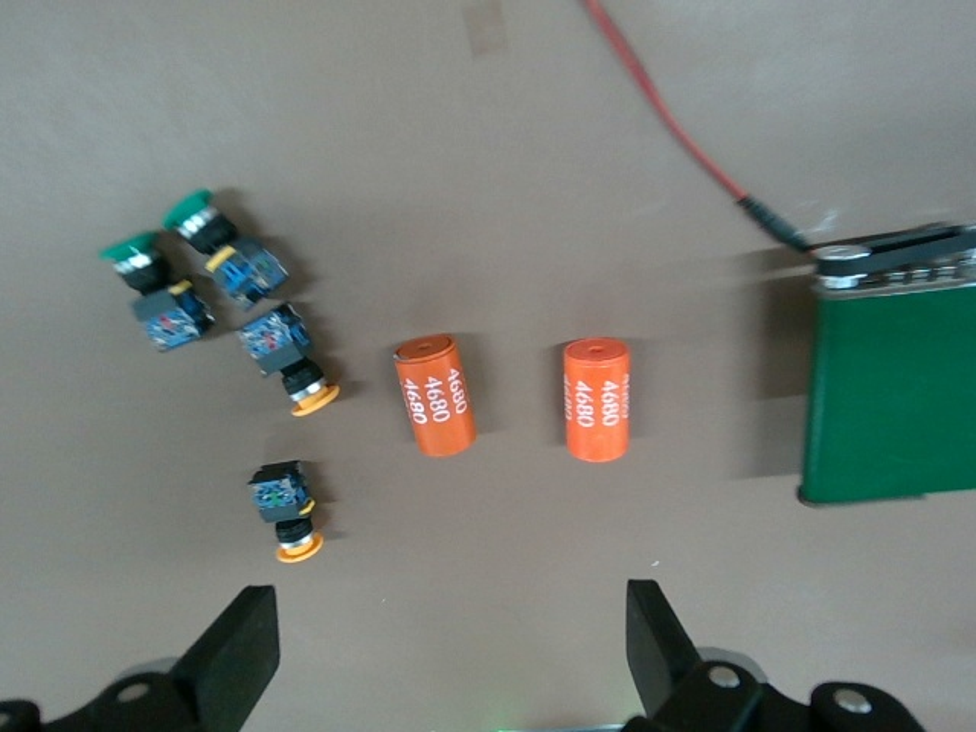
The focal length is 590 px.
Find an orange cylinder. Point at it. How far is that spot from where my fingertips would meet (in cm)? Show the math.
Where the fingertips would meet: pixel (455, 596), depth ≈ 16.4 cm
Orange cylinder: pixel (429, 362), depth ≈ 40.6 cm
Forward = object depth - fingertip depth = 40.6 - 16.4 = 24.2 cm
Right of the fingertips ≈ -3.3 cm
Down from the fingertips ≈ -6.9 cm
Total distance = √(forward² + right² + down²) = √(24.2² + (-3.3)² + (-6.9)²) = 25.4 cm
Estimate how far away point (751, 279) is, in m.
0.418
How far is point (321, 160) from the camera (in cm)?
39.4
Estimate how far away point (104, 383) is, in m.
0.462
